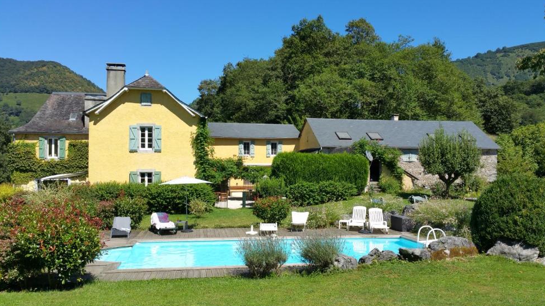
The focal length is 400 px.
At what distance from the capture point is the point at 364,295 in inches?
295

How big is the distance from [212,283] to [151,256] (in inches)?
211

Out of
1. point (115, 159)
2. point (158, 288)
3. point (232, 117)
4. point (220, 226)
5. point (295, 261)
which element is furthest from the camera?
point (232, 117)

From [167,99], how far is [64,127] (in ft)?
27.4

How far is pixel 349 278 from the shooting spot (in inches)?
349

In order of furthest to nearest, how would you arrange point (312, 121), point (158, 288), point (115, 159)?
point (312, 121)
point (115, 159)
point (158, 288)

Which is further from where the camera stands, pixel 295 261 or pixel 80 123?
pixel 80 123

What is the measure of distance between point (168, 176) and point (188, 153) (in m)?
1.93

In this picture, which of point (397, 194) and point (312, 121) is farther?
point (312, 121)

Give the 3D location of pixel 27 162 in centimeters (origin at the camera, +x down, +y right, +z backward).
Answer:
(62, -1654, -2658)

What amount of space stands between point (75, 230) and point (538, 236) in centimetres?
1062

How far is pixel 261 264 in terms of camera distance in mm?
9377

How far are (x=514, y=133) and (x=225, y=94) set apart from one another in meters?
35.9

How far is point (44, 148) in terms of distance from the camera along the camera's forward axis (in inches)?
1056

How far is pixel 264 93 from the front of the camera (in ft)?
158

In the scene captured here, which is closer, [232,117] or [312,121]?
[312,121]

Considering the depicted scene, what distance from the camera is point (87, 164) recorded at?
27.6 metres

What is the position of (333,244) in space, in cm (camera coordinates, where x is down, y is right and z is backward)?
(222, 148, -966)

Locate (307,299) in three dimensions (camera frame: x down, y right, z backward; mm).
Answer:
(2729, 655, -7379)

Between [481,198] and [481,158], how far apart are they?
25.0m

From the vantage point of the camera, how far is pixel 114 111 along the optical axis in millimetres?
24271

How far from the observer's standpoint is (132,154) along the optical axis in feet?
80.8

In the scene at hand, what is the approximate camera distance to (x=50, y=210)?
28.6ft
